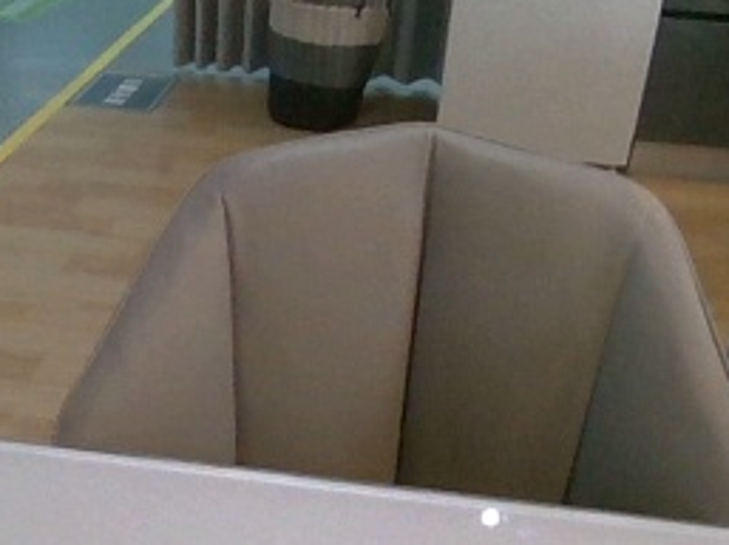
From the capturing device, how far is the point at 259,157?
0.788 metres

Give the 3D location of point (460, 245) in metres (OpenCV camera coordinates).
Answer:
(0.064, -0.017, 0.792)

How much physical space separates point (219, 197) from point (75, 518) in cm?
24.0

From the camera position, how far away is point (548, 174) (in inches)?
31.17

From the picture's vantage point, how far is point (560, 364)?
79.6cm

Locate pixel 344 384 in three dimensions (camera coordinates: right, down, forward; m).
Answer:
(-0.015, 0.081, 0.809)

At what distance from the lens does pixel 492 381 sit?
31.72 inches

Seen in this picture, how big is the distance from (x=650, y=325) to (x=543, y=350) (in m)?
0.073

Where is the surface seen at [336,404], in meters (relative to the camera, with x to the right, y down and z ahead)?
(-0.021, 0.095, 0.813)

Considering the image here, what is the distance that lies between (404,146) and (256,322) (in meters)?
0.156

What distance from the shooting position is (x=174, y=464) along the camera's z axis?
29.74 inches

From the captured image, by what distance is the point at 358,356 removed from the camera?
0.805 metres

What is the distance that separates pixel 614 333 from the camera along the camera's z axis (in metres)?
0.783

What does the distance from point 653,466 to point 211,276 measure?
32.4 cm

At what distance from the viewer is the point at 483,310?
79.6 cm

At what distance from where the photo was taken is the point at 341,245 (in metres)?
0.788
